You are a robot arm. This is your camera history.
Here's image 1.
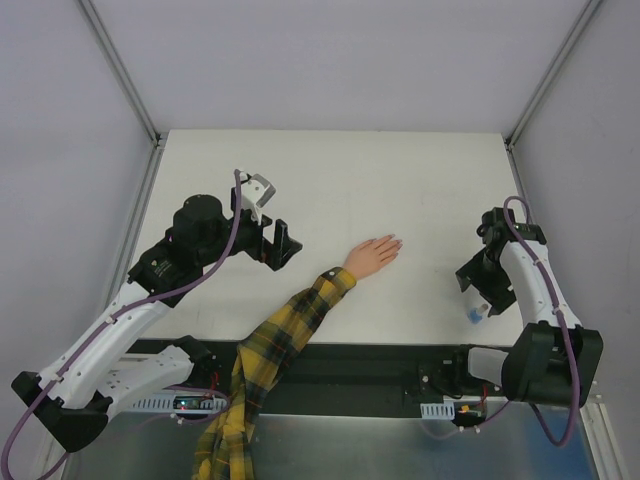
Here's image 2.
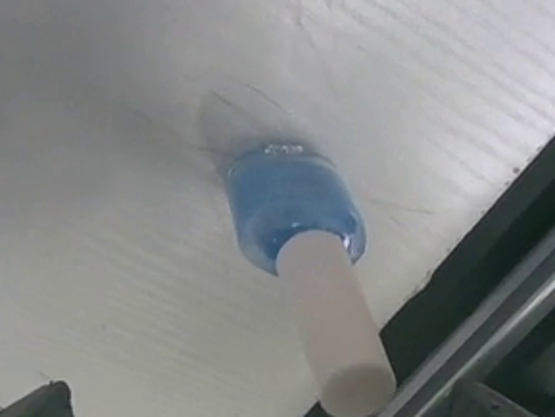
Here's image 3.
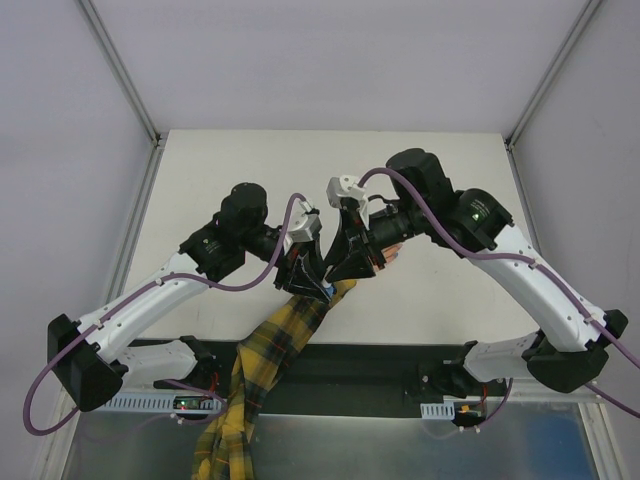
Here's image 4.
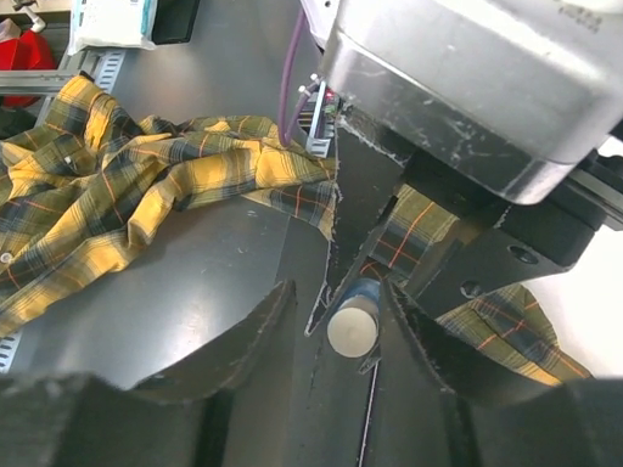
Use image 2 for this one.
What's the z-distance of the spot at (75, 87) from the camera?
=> The spot at (75, 87) sits about 194 mm away.
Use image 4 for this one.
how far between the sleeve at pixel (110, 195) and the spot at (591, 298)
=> I'd say 537 mm.
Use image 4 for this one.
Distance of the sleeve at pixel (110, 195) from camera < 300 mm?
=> no
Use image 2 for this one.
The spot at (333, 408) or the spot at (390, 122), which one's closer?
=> The spot at (333, 408) is nearer.
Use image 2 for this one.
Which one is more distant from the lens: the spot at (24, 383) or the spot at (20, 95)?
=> Looks like the spot at (24, 383).
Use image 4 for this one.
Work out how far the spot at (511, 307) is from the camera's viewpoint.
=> Close to 418 mm.
